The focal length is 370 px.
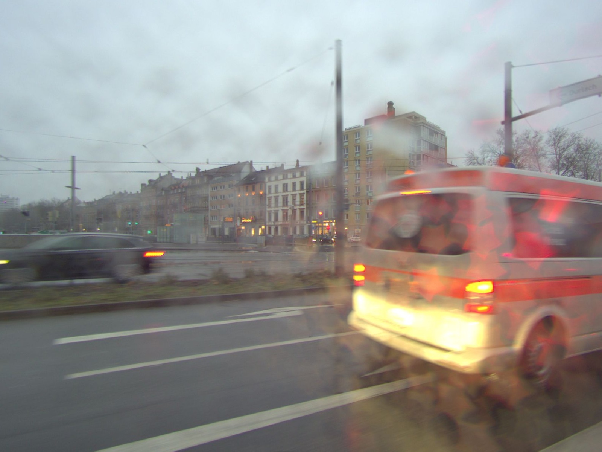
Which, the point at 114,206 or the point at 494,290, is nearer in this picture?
the point at 494,290

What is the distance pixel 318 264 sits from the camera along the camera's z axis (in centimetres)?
1295

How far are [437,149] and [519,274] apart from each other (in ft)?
38.5

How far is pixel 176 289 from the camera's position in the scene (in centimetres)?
810

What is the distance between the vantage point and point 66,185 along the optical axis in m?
28.1

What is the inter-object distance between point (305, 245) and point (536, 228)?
32.2m

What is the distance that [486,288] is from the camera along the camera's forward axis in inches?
128

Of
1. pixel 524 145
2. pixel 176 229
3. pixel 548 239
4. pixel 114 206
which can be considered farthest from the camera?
pixel 176 229

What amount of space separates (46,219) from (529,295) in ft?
106

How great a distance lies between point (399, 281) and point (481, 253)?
864mm

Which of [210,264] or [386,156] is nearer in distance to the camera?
[210,264]

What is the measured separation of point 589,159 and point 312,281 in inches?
383

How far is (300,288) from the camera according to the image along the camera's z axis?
28.0ft

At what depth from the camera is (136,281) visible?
9.65 metres

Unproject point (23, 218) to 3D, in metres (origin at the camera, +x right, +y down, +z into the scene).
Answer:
(-20.52, -0.55, 26.50)

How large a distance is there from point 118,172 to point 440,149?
49413 millimetres

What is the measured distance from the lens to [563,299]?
3617 millimetres

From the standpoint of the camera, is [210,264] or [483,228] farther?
[210,264]

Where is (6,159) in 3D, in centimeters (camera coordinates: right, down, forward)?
(-2112, -457, 2578)

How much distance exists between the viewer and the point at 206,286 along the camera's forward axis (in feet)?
26.7

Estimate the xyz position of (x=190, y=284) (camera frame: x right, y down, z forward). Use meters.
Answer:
(-2.77, 1.40, 9.16)

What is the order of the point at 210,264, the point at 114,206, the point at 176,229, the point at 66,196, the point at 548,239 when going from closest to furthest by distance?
the point at 548,239
the point at 210,264
the point at 66,196
the point at 114,206
the point at 176,229

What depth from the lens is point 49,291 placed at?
25.5 ft
